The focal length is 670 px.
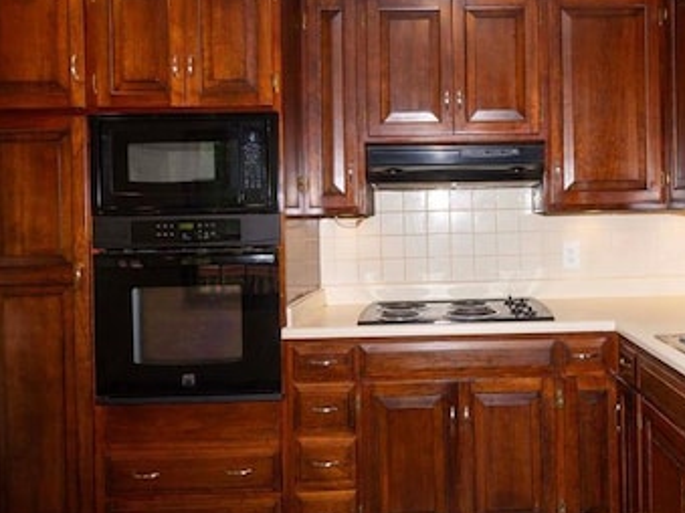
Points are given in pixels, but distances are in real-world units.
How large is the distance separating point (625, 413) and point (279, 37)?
72.2 inches

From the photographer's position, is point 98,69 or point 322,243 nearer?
point 98,69

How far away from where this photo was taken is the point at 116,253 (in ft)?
8.37

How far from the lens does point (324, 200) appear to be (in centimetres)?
273

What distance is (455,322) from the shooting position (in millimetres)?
2498

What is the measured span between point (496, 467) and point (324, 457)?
63 cm

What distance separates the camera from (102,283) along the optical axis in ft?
8.42

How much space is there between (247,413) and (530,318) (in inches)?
43.2

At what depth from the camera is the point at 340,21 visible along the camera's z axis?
8.89ft

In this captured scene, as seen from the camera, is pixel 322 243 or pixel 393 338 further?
pixel 322 243

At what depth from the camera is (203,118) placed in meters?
2.48

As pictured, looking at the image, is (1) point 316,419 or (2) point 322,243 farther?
(2) point 322,243

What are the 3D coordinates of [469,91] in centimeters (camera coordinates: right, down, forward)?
(52, -67, 264)

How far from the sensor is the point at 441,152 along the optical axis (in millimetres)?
2630

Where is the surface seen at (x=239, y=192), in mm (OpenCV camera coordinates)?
(-354, -230, 2478)

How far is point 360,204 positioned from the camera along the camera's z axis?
2.74 m

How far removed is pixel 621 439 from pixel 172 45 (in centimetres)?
216

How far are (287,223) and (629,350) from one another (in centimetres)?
136

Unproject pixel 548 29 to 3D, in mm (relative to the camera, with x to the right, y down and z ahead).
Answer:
(833, -921, 2582)

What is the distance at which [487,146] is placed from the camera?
2.62m

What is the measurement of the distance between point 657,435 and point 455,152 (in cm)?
128
